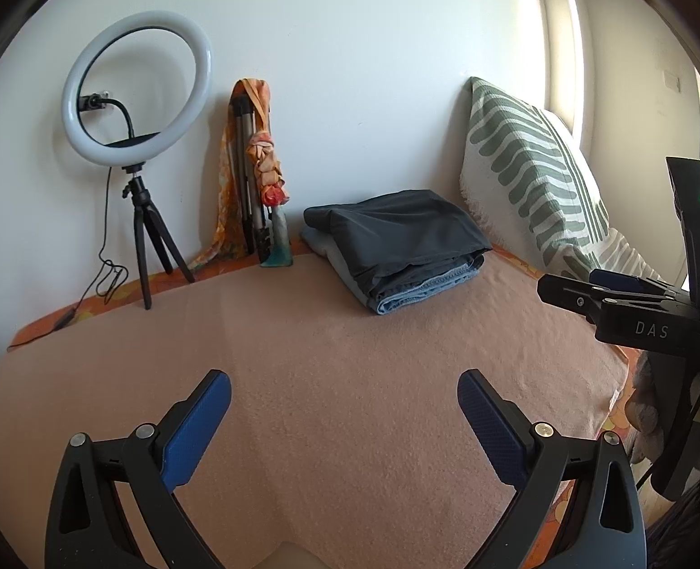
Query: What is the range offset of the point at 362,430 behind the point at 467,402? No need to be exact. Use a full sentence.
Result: The depth gap between the point at 467,402 and the farther point at 362,430 is 13cm.
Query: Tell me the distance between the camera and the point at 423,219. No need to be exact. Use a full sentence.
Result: Seen from the camera, the point at 423,219 lies at a depth of 46cm.
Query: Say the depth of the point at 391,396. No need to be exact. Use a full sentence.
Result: The camera is separated from the point at 391,396 by 26cm.
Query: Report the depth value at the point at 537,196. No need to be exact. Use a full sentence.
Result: The distance between the lens and the point at 537,196 is 51cm.
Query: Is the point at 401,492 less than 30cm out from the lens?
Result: yes
